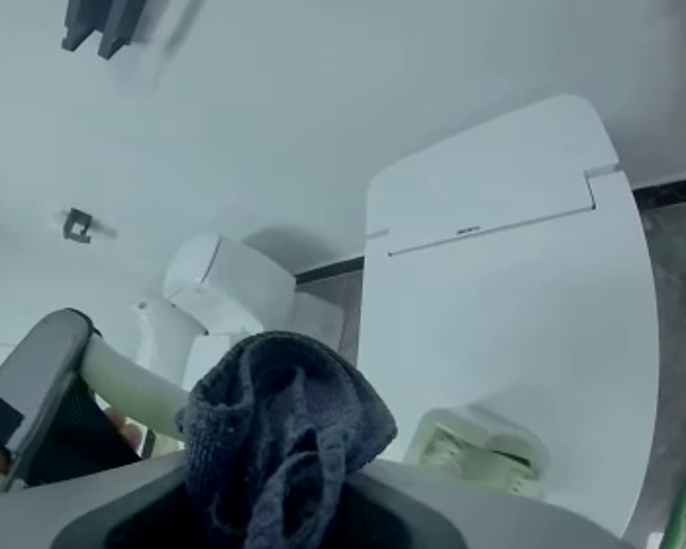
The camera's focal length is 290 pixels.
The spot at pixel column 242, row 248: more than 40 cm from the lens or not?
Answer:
Yes
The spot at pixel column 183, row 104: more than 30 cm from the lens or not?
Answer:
Yes
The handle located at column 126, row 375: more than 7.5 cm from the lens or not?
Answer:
Yes
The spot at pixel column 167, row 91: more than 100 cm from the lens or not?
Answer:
No
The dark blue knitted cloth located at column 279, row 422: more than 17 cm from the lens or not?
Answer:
No
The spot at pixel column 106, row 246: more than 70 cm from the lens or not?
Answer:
Yes
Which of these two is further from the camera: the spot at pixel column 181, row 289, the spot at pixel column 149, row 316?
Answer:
The spot at pixel column 149, row 316
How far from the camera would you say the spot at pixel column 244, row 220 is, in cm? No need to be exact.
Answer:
101 cm
